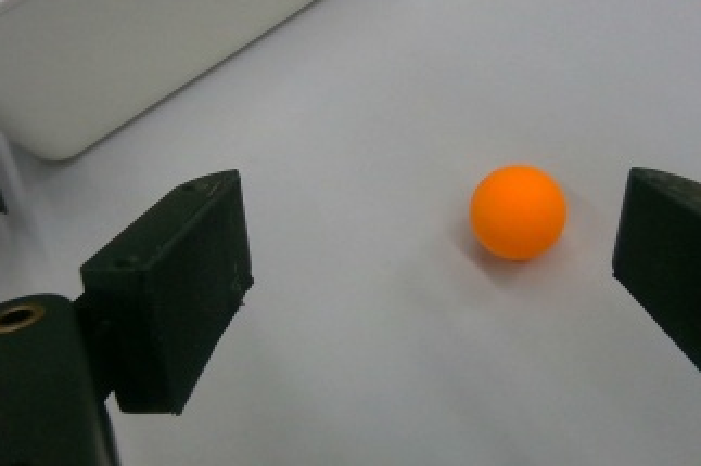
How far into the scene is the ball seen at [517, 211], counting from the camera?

roughly 7.5 inches

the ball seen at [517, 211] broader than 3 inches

nope

